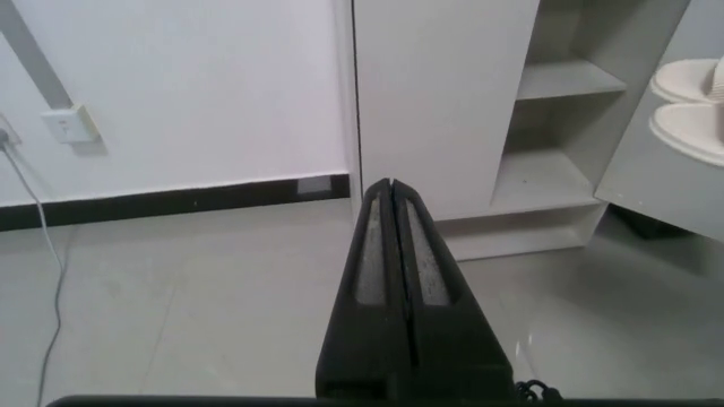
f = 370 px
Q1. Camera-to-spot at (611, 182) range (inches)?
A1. 25.3 in

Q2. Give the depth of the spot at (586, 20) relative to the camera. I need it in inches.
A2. 25.8 in

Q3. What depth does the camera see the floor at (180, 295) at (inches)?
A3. 27.9 in

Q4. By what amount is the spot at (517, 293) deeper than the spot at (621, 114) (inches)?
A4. 4.4 in

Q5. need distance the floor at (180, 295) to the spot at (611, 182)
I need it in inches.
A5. 32.5 in

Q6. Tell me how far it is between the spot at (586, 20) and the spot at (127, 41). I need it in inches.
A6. 32.4 in

